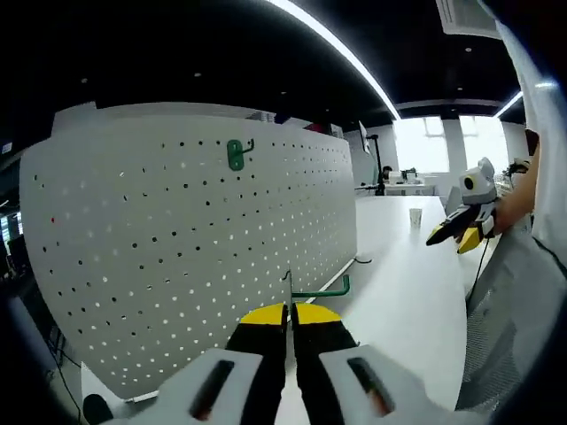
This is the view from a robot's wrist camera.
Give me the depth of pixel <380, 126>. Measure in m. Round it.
about 4.88 m
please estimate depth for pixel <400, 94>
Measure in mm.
about 3109 mm
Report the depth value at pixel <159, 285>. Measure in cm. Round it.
about 17 cm
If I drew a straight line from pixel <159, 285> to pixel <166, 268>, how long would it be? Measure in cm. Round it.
about 2 cm
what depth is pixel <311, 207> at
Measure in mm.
about 378 mm
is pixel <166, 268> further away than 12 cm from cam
yes
